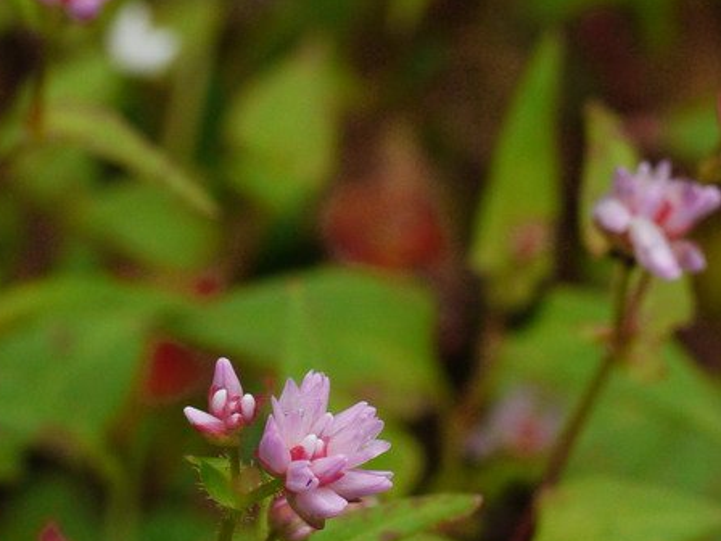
Could you estimate how far the pink flower located at <322, 451> is from the camera, in centimeters? Answer in a sentence.

The z-distance from the camera to the pink flower located at <322, 451> is 23.0 cm.

Could you estimate how far the hairy stem located at <583, 408> is from the camera, in centimeters? Answer in a sentence.

The z-distance from the camera to the hairy stem located at <583, 408> is 29.3 cm.

To grasp the pink flower located at <322, 451>, what opening width is needed, in centimeters? Answer in a sentence.

For the pink flower located at <322, 451>, the width is 1.3 cm.

